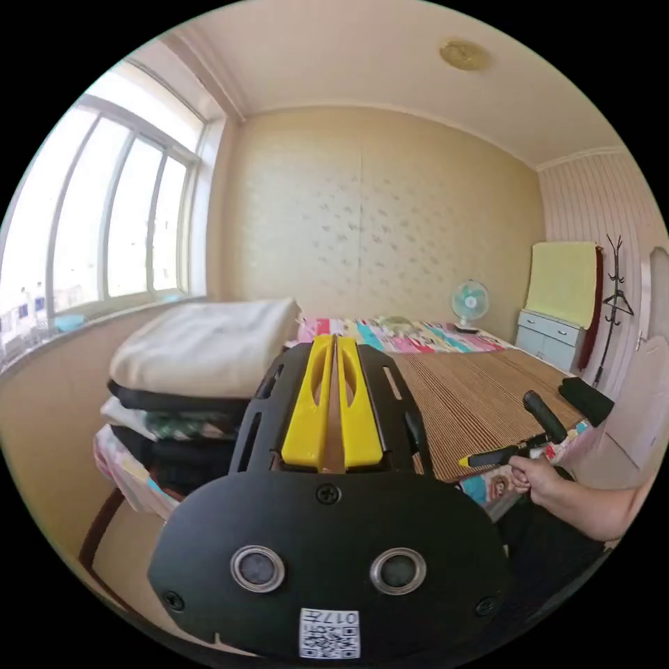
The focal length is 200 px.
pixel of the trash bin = Not in the image.
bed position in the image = (474, 397)
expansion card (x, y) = Expansion card not visible.
